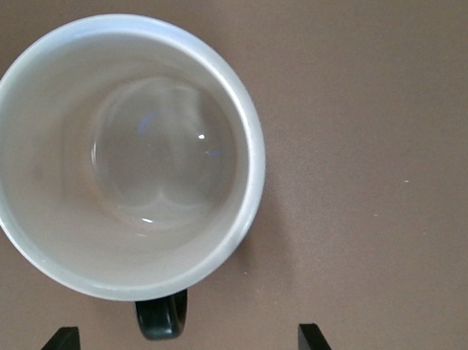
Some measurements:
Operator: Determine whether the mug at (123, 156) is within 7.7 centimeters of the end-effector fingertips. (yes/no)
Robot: no
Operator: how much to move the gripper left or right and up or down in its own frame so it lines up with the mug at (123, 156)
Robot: left: 4.0 centimeters, up: 7.6 centimeters
